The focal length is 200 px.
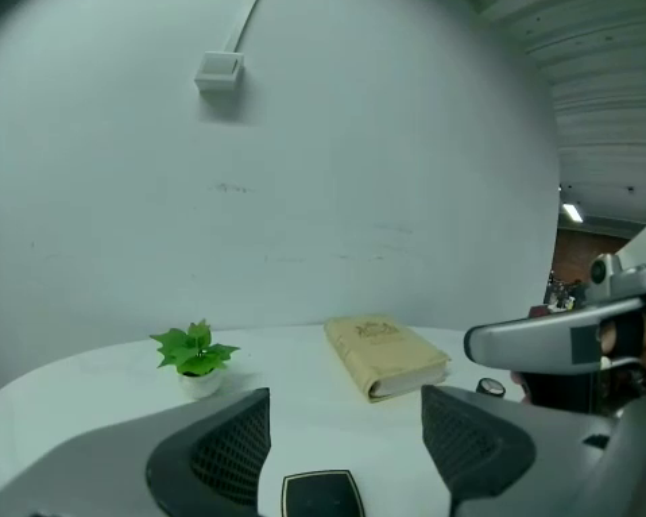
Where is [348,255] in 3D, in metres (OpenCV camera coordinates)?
(0.067, -0.008, 0.530)

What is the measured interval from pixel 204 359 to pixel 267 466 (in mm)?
152

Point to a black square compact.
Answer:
(321, 508)

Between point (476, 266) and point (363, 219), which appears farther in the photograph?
point (476, 266)

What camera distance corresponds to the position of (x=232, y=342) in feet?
1.354

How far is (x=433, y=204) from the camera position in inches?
23.12

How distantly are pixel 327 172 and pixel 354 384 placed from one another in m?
0.466

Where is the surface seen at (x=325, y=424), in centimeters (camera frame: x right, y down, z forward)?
(-0.2, 21.4, 21.3)

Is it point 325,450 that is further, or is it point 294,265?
point 294,265

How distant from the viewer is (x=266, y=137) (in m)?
0.446

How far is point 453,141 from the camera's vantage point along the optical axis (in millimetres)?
588

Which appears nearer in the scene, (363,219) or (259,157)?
(259,157)

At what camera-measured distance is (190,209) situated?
422 millimetres

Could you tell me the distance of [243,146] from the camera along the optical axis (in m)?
0.436

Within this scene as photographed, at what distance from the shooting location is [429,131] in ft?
1.828

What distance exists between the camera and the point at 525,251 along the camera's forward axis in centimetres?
81.6

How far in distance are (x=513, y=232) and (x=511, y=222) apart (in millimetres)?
57

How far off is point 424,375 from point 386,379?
0.079 metres
